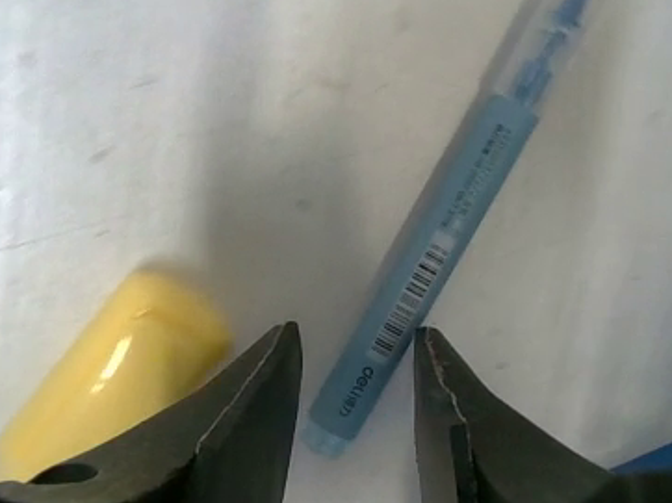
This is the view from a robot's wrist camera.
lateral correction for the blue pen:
right
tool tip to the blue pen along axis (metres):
0.027
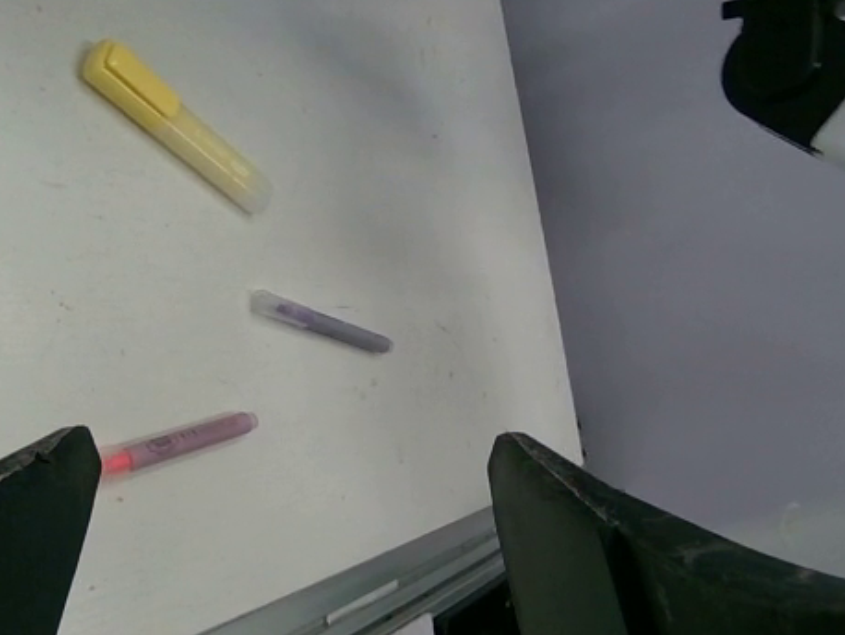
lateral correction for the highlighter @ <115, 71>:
left
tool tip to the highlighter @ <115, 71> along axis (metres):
0.231
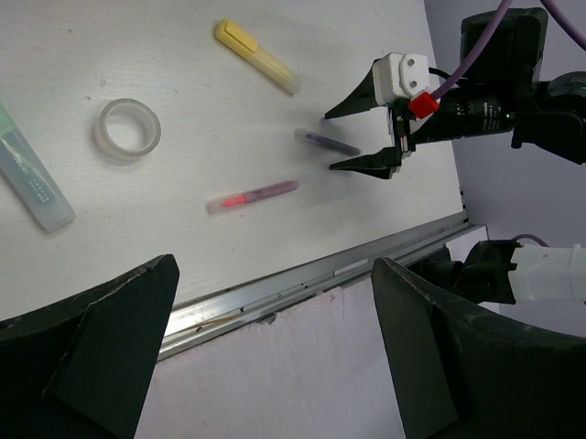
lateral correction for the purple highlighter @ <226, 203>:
left
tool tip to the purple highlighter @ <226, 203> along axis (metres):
0.167
